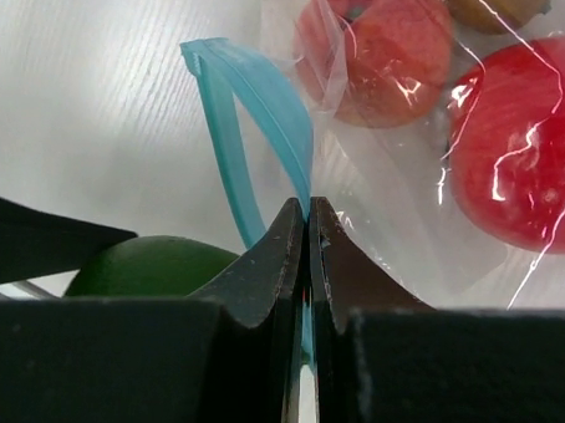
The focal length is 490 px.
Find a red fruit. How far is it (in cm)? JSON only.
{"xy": [564, 162], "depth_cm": 16.0}
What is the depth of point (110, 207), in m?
0.267
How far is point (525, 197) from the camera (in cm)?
16.8
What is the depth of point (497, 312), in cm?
3.4
